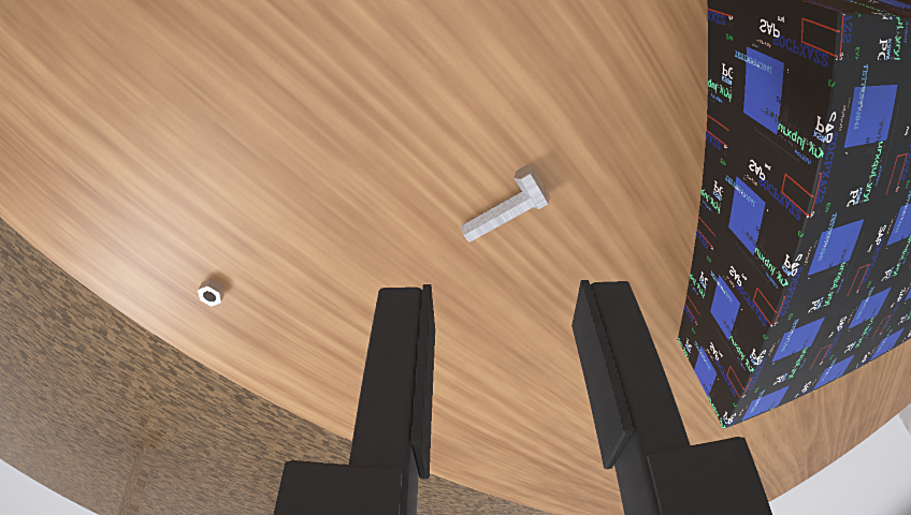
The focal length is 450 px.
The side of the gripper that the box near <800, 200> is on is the right.
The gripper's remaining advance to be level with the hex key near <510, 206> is nine centimetres.
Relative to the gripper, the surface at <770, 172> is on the right.
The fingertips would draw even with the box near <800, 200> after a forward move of four centimetres.
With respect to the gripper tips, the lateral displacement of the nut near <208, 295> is fifteen centimetres to the left.
